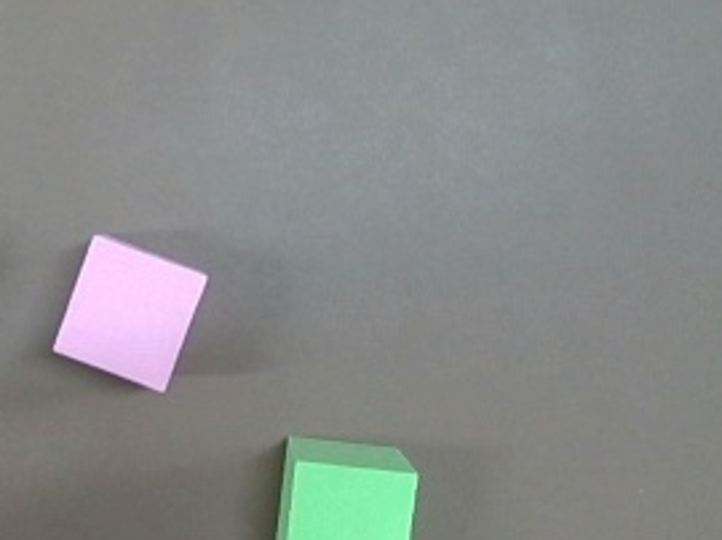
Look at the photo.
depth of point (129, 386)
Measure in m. 0.548 m
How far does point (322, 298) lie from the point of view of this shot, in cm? 56.2 cm
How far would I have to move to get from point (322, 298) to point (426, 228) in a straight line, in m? 0.067 m
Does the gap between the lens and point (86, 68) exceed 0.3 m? yes
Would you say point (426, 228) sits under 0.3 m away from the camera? no
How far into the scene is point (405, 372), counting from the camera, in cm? 56.9 cm
